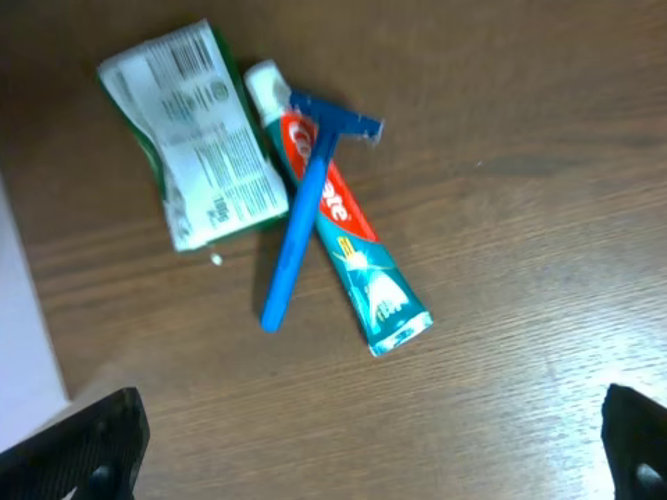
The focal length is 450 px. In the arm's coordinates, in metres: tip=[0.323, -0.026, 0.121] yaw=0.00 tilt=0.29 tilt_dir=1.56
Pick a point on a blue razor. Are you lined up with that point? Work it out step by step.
Blue razor: pixel (298, 217)
Going straight down, the gripper lands at: (363, 287)
Gap right in the picture ≈ -0.029 m
Gap up in the picture ≈ 0.034 m
Picture right, in the arm's axes = (cos(yaw), sin(yaw)) = (cos(0.00), sin(0.00)) = (1.000, 0.000)
Picture up, in the arm's axes = (-sin(yaw), cos(yaw)) = (0.000, 1.000)
Move = gap right × picture right + gap up × picture up = -0.029 × (1.000, 0.000) + 0.034 × (0.000, 1.000) = (-0.029, 0.034) m
Goal = tip + move = (0.323, -0.026) + (-0.029, 0.034) = (0.294, 0.008) m
Length of the move = √((-0.029)² + 0.034²) = 0.045 m
Lined up (within 0.02 m)? 0.045 ≥ 0.02, so no
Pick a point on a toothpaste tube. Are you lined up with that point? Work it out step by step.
Toothpaste tube: pixel (353, 243)
Going straight down, the gripper lands at: (363, 287)
Gap right in the picture ≈ -0.005 m
Gap up in the picture ≈ 0.021 m
Picture right, in the arm's axes = (cos(yaw), sin(yaw)) = (cos(0.00), sin(0.00)) = (1.000, 0.000)
Picture up, in the arm's axes = (-sin(yaw), cos(yaw)) = (0.000, 1.000)
Move = gap right × picture right + gap up × picture up = -0.005 × (1.000, 0.000) + 0.021 × (0.000, 1.000) = (-0.005, 0.021) m
Goal = tip + move = (0.323, -0.026) + (-0.005, 0.021) = (0.318, -0.005) m
Length of the move = √((-0.005)² + 0.021²) = 0.022 m
Lined up (within 0.02 m)? 0.022 ≥ 0.02, so no
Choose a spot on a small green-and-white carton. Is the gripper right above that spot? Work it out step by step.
Small green-and-white carton: pixel (192, 132)
Going straight down, the gripper lands at: (363, 287)
Gap right in the picture ≈ -0.073 m
Gap up in the picture ≈ 0.071 m
Picture right, in the arm's axes = (cos(yaw), sin(yaw)) = (cos(0.00), sin(0.00)) = (1.000, 0.000)
Picture up, in the arm's axes = (-sin(yaw), cos(yaw)) = (0.000, 1.000)
Move = gap right × picture right + gap up × picture up = -0.073 × (1.000, 0.000) + 0.071 × (0.000, 1.000) = (-0.073, 0.071) m
Goal = tip + move = (0.323, -0.026) + (-0.073, 0.071) = (0.250, 0.045) m
Length of the move = √((-0.073)² + 0.071²) = 0.102 m
Lined up (within 0.02 m)? 0.102 ≥ 0.02, so no
